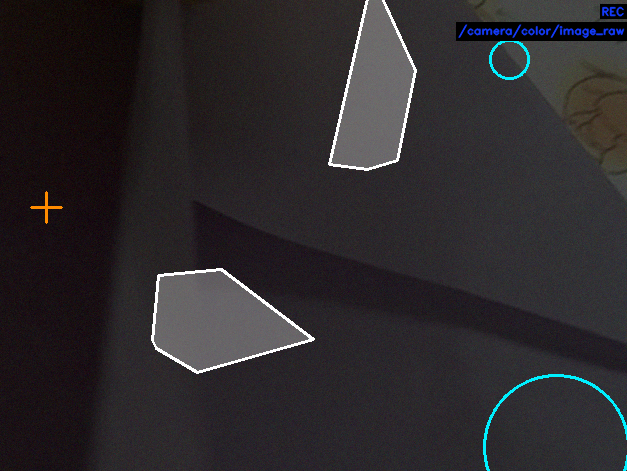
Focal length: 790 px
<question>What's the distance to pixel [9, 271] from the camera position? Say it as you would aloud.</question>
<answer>three inches</answer>
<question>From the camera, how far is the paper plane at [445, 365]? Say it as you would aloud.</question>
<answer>four inches</answer>
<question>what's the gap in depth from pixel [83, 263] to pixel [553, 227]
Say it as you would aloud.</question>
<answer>one inch</answer>
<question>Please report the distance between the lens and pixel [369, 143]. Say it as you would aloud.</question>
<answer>four inches</answer>
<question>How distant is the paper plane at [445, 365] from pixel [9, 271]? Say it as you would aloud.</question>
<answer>two inches</answer>
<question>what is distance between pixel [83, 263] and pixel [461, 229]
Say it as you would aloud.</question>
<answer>two inches</answer>
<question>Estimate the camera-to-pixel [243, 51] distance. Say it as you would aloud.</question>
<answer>four inches</answer>
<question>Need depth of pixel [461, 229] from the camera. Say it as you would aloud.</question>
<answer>four inches</answer>
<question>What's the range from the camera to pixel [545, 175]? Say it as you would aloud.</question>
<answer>four inches</answer>
